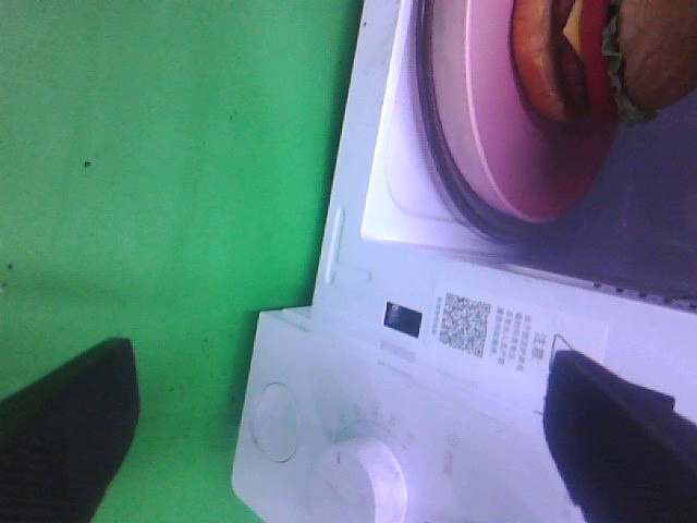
For the jaws to reach the round button at [277, 418], they need to travel 3.3 cm to the left, 10.4 cm down and 11.8 cm forward.
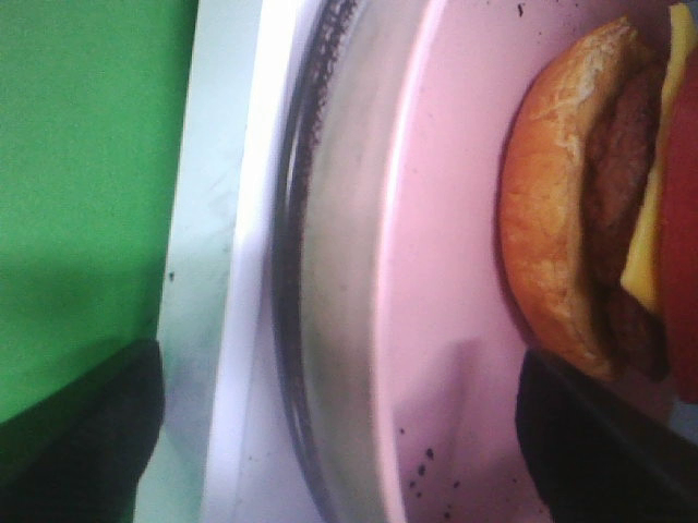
For the jaws to reach the burger at [600, 190], they need to travel 6.6 cm to the right, 3.3 cm up and 3.7 cm forward.
